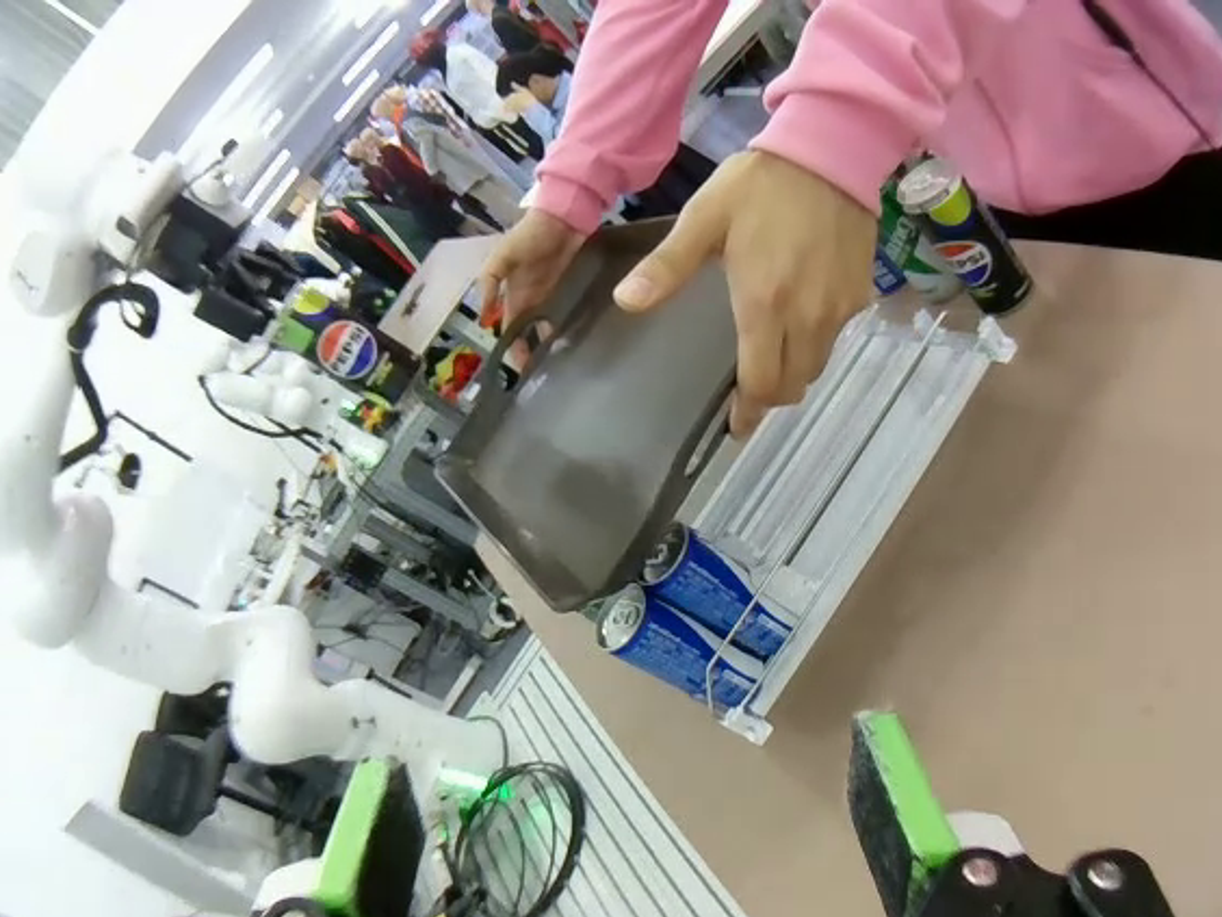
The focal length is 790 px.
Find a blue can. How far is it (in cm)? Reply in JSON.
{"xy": [692, 575], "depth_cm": 53.6}
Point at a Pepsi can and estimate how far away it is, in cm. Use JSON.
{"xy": [642, 629], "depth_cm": 52.8}
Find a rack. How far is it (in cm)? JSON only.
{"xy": [802, 510], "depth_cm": 67.5}
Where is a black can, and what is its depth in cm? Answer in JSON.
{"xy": [937, 196], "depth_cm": 54.4}
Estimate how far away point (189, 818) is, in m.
2.79
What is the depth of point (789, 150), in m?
0.39
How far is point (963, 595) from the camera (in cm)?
52.3
